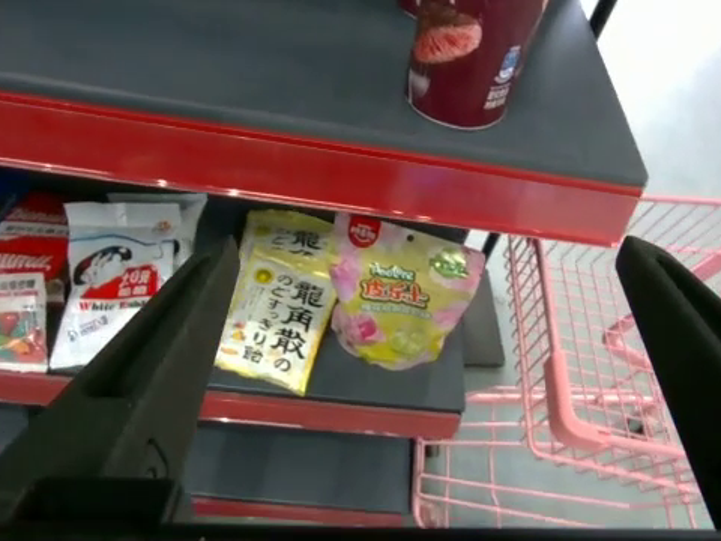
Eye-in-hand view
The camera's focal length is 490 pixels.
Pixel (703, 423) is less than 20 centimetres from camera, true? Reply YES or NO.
YES
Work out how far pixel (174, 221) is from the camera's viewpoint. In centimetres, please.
around 68.4 centimetres
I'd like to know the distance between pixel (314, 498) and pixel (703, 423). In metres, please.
around 0.941 metres
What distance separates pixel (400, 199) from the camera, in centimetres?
around 28.9 centimetres
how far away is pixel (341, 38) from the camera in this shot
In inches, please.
around 13.2 inches
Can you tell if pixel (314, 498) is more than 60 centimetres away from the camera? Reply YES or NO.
YES
